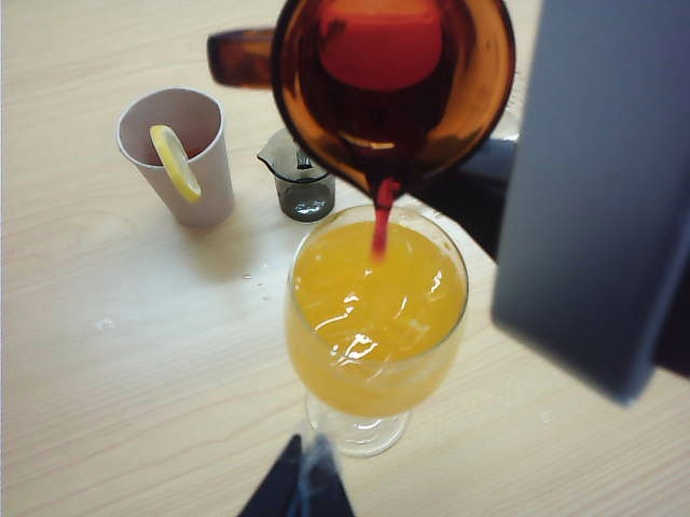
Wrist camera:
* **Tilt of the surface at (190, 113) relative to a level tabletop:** 78°
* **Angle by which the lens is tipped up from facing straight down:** 29°
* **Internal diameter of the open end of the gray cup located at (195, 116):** 6.9 centimetres
